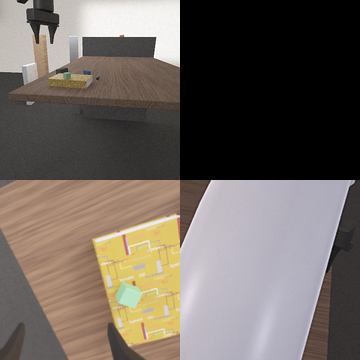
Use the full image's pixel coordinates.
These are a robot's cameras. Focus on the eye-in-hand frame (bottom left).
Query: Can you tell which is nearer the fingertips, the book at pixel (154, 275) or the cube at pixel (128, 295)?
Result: cube
